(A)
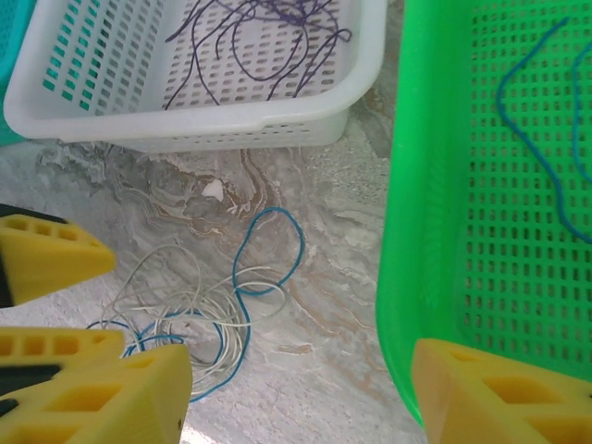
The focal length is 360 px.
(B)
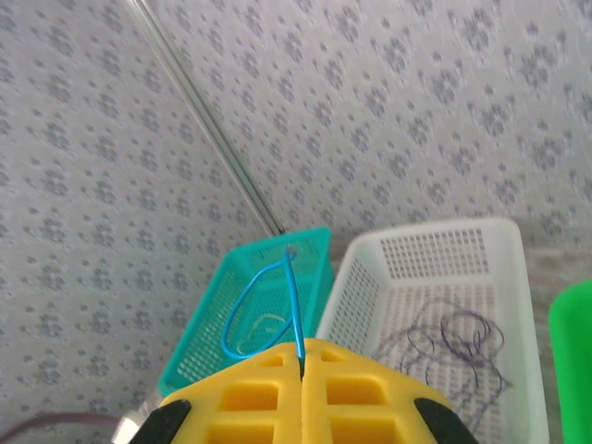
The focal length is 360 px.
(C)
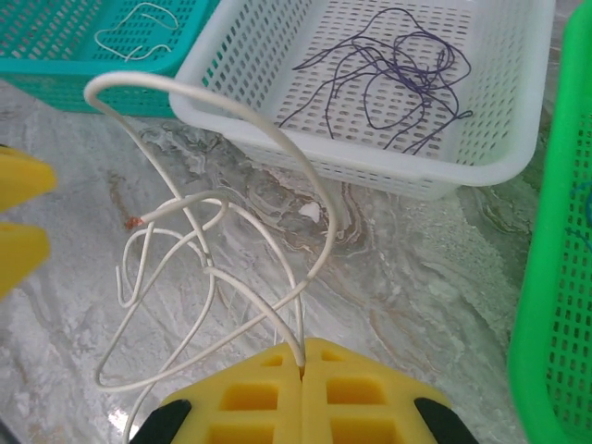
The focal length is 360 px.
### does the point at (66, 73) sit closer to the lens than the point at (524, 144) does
Nope

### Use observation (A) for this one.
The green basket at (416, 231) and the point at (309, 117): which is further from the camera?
The point at (309, 117)

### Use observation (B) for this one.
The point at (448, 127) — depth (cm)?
57.0 cm

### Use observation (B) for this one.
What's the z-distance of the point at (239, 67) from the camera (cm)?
72.7 cm

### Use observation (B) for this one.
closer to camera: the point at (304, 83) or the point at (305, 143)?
The point at (304, 83)

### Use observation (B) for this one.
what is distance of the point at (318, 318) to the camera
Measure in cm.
58.2 cm

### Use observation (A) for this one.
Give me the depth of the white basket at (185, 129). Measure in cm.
20.4 cm

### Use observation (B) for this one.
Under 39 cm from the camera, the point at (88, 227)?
Nope

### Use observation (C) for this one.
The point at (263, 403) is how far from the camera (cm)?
7.3 cm

